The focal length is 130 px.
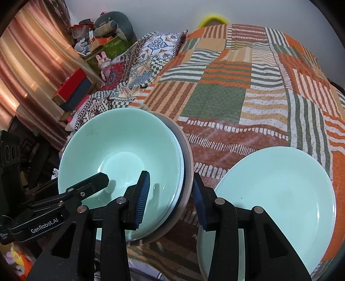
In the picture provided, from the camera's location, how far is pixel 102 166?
16.5 cm

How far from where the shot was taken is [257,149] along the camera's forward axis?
0.484 ft

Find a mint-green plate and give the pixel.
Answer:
(280, 195)

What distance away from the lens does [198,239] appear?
0.330 ft

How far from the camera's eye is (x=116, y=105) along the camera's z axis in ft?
1.669

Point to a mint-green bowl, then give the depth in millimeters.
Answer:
(120, 147), 168 millimeters

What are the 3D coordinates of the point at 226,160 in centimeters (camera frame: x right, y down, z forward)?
(7.6, 2.2, 16.3)

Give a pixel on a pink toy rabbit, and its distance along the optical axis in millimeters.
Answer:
(104, 62), 682 millimeters

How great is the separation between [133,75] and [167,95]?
0.417m

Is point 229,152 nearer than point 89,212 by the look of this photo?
No

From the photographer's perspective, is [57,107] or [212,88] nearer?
[212,88]

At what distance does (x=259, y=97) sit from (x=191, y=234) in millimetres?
236

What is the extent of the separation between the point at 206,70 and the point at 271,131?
218 millimetres

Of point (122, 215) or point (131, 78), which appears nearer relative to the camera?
point (122, 215)

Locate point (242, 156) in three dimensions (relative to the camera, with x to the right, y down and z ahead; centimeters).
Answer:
(9.5, 1.7, 15.5)

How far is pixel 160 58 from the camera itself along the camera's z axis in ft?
1.672

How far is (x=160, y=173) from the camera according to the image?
0.139 metres

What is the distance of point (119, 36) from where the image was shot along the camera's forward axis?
1.017m

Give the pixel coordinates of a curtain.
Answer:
(26, 71)

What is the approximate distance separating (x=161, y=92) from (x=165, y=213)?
26.6 cm

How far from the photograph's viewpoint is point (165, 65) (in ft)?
1.517
